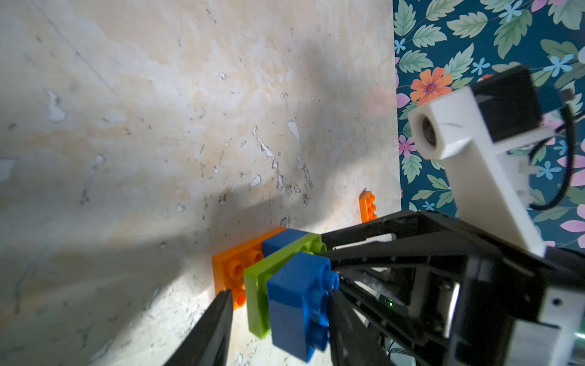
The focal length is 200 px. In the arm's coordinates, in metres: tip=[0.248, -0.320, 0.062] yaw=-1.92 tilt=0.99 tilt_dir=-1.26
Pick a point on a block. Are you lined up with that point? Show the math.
Block: pixel (230, 262)
Where the gripper would land if lowered vertically: (282, 300)
Error right in the image ≈ -0.002 m
Error up in the image ≈ 0.010 m
Image right, in the arm's axes = (cos(yaw), sin(yaw)) = (cos(-1.92), sin(-1.92)) = (-0.342, -0.940)
Image up, in the arm's axes = (-sin(yaw), cos(yaw)) = (0.940, -0.342)
Move = error right × image right + error up × image up = -0.002 × (-0.342, -0.940) + 0.010 × (0.940, -0.342) = (0.010, -0.002) m
Goal = tip + move = (0.248, -0.320) + (0.010, -0.002) = (0.258, -0.322) m
Length of the move = √(0.010² + (-0.002)²) = 0.010 m
Lined up (within 0.02 m)? 0.010 < 0.02, so yes
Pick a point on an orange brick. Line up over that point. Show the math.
Orange brick: pixel (366, 199)
Where the gripper would land if lowered vertically: (282, 300)
Error right in the image ≈ 0.249 m
Error up in the image ≈ 0.045 m
Image right, in the arm's axes = (cos(yaw), sin(yaw)) = (cos(-1.92), sin(-1.92)) = (-0.342, -0.940)
Image up, in the arm's axes = (-sin(yaw), cos(yaw)) = (0.940, -0.342)
Move = error right × image right + error up × image up = 0.249 × (-0.342, -0.940) + 0.045 × (0.940, -0.342) = (-0.043, -0.249) m
Goal = tip + move = (0.248, -0.320) + (-0.043, -0.249) = (0.205, -0.569) m
Length of the move = √((-0.043)² + (-0.249)²) = 0.253 m
Lined up to begin with (within 0.02 m)? 0.253 ≥ 0.02, so no
